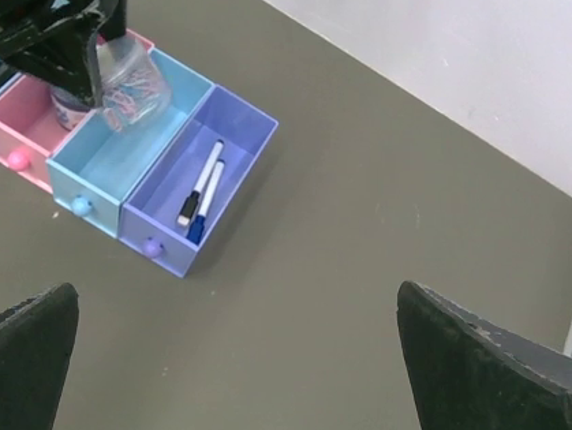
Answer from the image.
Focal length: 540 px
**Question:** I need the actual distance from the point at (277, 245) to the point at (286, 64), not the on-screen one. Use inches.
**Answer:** 9.7 inches

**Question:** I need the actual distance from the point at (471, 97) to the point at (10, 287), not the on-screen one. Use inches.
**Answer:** 22.2 inches

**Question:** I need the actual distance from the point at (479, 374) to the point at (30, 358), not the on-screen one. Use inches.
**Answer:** 3.6 inches

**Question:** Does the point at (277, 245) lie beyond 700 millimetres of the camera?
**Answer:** no

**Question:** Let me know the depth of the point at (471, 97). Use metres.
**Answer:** 0.678 metres

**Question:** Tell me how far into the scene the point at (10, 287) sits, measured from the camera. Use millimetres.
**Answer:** 458 millimetres

